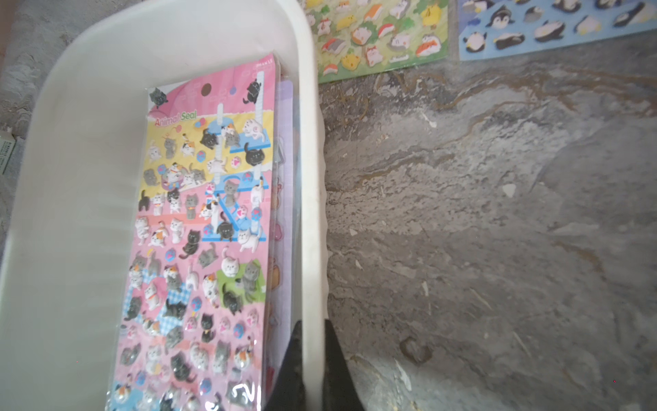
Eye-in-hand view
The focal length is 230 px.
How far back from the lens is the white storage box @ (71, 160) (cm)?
Close to 13.0 cm.
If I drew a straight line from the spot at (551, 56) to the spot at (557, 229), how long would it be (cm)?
~7.6 cm
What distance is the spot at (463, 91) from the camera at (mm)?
122 mm or so.
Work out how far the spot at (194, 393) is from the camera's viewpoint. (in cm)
It's 12.0 cm away.
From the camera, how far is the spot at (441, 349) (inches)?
About 4.4 in from the camera.
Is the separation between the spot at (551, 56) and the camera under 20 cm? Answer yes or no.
Yes.
